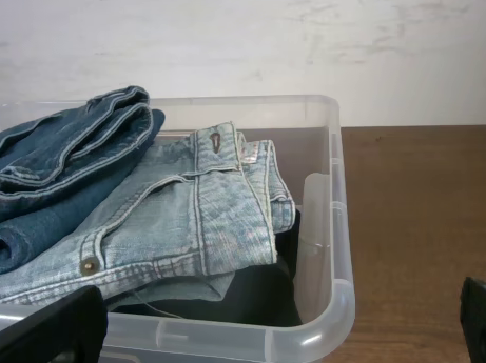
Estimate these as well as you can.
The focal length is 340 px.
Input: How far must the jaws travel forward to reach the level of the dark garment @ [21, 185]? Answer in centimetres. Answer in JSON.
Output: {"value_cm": 10.5}
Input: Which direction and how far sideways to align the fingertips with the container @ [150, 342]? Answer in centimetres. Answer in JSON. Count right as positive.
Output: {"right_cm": -4.4}
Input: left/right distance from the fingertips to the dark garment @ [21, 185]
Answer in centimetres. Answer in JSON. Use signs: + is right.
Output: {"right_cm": -14.4}
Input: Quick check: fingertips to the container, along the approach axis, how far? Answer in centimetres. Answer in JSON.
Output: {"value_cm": 1.9}
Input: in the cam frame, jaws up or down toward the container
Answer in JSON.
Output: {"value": "down"}
